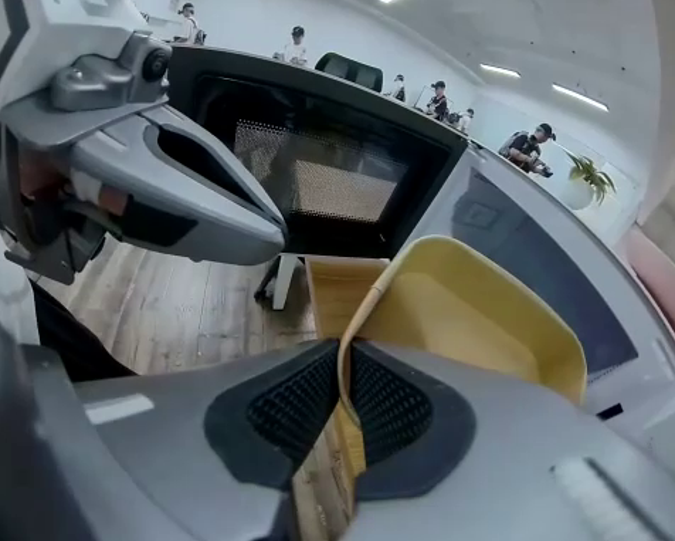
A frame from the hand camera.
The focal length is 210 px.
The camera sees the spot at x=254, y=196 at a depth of 11 cm.
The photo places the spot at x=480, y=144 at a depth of 21 cm.
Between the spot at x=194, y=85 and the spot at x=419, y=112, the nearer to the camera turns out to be the spot at x=194, y=85.
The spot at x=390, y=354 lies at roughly 9 cm from the camera.
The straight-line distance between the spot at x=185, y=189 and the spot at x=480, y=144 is 31 cm.
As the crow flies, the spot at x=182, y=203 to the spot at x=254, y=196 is 5 cm.
